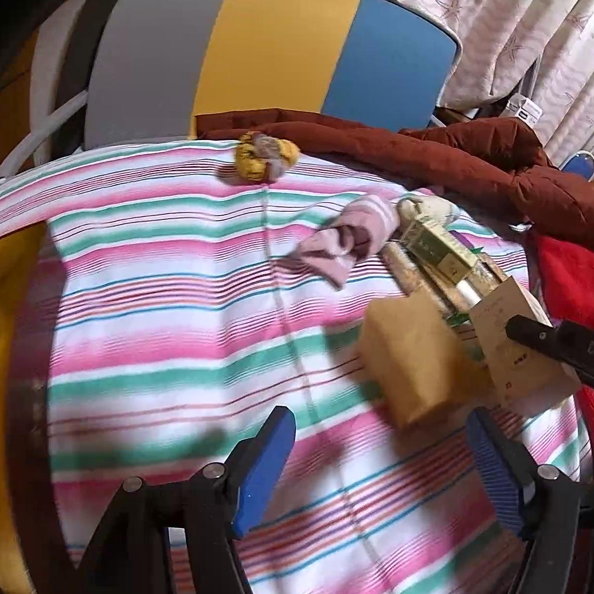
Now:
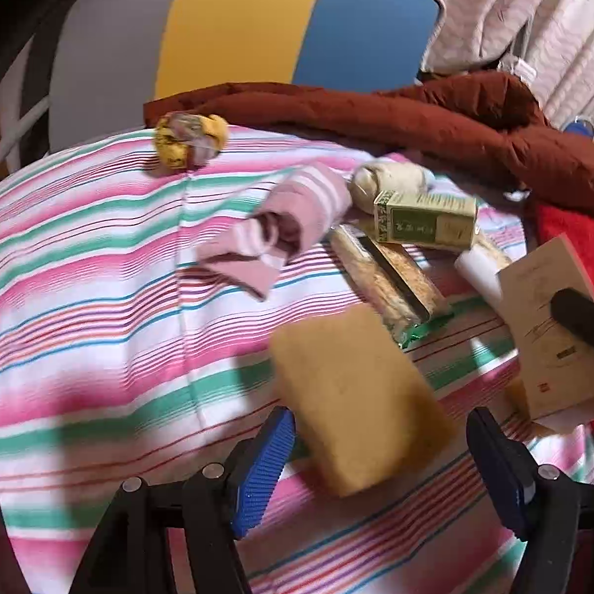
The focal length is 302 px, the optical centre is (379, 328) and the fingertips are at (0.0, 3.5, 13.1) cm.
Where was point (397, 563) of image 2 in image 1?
[441, 490]
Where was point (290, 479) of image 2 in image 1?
[367, 413]
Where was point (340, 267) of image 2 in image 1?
[391, 273]
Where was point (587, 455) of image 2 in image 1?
[579, 429]
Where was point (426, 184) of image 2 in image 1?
[452, 215]
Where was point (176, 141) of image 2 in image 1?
[256, 157]
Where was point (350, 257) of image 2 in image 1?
[399, 266]
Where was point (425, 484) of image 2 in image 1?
[460, 430]
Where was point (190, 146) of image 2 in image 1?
[268, 163]
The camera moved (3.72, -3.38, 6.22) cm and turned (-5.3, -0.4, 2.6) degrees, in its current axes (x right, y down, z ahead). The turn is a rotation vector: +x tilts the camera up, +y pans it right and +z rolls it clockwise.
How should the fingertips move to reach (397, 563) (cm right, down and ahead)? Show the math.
Same point in image 1: (441, 490)
Lens distortion: too large to triangulate
Estimated depth ≈ 12.1 cm
Right of the camera ≈ 0.9 cm
Down from the camera ≈ 12.1 cm
From the fingertips = (right, down, depth) - fingertips = (0.9, 12.1, 12.1) - (0.0, 3.5, 13.1) = (0.9, 8.6, -1.0) cm
Would the fingertips close on that exact spot? no
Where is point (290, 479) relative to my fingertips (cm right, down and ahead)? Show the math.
Same point in image 1: (367, 413)
Lens distortion: too large to triangulate
Estimated depth ≈ 12.7 cm
Right of the camera ≈ -4.3 cm
Down from the camera ≈ 7.2 cm
From the fingertips = (right, down, depth) - fingertips = (-4.3, 7.2, 12.7) - (0.0, 3.5, 13.1) = (-4.3, 3.7, -0.4) cm
Would the fingertips close on that exact spot? no
